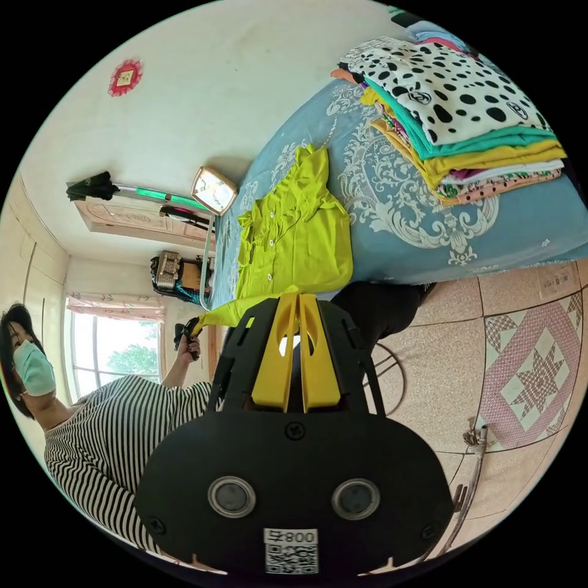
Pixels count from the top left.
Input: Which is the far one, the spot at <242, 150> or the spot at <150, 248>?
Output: The spot at <150, 248>.
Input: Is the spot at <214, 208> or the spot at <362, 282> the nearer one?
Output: The spot at <362, 282>.
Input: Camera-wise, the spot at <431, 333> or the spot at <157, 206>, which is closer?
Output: The spot at <431, 333>.
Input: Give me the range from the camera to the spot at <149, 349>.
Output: 254.1 cm.
